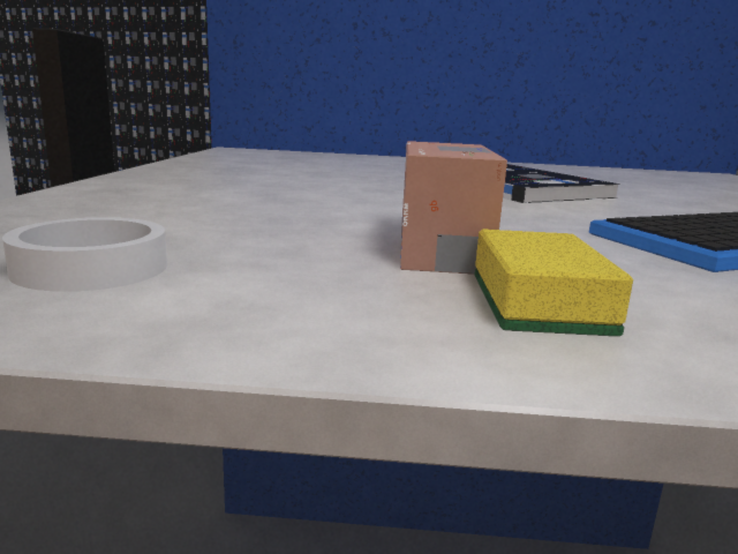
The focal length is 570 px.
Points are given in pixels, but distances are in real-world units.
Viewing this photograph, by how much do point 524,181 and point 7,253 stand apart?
1.938 ft

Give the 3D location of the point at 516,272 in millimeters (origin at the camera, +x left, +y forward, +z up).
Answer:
(-75, 291, 2)

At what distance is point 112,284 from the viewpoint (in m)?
0.337

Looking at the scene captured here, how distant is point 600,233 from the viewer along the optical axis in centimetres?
52.8

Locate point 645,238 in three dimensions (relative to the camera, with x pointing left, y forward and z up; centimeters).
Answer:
(-23.3, 48.3, 3.3)

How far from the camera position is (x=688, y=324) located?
322mm

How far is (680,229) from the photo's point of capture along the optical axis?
49.8cm

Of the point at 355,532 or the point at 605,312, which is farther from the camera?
the point at 355,532

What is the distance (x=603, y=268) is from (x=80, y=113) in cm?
210.9

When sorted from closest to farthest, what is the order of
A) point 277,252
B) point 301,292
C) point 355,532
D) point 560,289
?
point 560,289 → point 301,292 → point 277,252 → point 355,532

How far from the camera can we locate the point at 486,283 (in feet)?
1.143

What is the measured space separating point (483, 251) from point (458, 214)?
3.7 cm

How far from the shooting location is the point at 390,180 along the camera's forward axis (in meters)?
0.837

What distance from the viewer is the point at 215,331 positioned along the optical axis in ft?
0.927

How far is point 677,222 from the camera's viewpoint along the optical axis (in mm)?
529

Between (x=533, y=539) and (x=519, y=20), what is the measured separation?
48.03 inches

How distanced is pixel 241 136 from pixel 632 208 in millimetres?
808

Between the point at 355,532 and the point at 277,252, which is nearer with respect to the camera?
the point at 277,252

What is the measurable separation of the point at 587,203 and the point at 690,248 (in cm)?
28.0

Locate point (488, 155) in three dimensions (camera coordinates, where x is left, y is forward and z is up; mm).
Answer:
(-83, 398, 85)

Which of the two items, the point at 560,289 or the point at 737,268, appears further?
the point at 737,268

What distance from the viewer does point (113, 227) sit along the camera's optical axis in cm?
40.2

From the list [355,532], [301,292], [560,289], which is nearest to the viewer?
[560,289]
